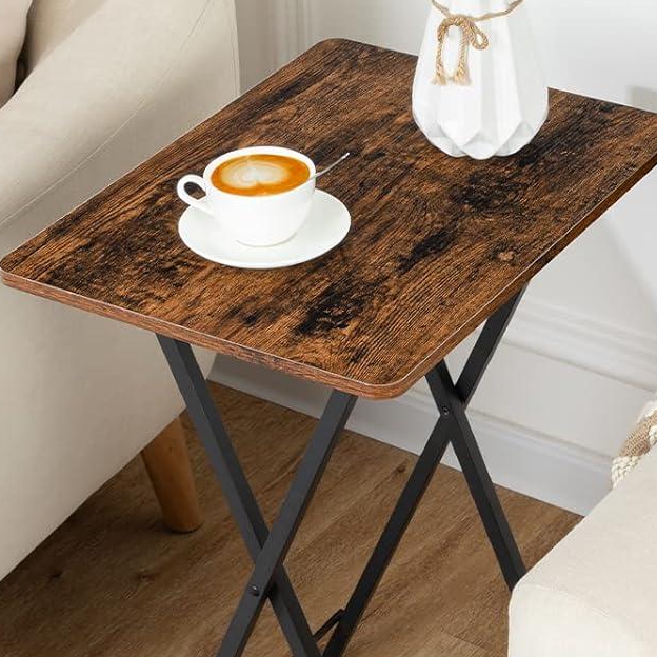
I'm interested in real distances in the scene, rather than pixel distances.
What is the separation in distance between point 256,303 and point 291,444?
96 cm

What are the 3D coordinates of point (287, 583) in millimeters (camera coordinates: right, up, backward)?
(-37, -231, -1687)

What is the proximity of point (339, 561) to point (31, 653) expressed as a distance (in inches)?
15.4

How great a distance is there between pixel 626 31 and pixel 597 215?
49 centimetres

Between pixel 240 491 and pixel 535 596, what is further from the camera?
pixel 240 491

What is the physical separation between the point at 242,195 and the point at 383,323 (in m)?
0.17

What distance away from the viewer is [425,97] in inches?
67.5

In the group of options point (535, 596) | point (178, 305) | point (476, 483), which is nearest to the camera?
point (535, 596)

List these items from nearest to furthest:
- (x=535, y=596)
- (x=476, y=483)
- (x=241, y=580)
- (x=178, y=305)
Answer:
(x=535, y=596), (x=178, y=305), (x=476, y=483), (x=241, y=580)

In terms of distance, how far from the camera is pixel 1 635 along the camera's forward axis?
219cm

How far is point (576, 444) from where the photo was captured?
7.71 feet

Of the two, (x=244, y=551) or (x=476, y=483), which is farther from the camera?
(x=244, y=551)

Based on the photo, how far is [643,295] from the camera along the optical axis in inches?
86.7

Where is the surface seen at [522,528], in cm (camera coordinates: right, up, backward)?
(25, -25, -235)

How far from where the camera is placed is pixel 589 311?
7.40ft

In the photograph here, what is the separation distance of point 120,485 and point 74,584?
21cm

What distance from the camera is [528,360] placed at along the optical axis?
7.65 feet

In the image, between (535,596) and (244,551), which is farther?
(244,551)

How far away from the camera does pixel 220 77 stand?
78.6 inches

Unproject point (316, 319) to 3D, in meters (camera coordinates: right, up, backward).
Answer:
(-0.01, 0.01, -1.53)

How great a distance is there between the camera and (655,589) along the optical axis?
1297mm

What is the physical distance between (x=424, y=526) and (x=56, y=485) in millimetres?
598

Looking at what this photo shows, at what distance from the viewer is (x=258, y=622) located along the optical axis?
2232 mm
